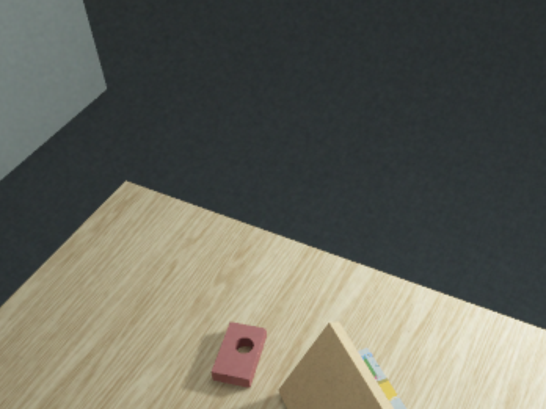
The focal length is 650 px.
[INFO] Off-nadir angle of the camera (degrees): 47
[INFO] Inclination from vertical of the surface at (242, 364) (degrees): 90
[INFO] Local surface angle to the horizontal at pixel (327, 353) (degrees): 57
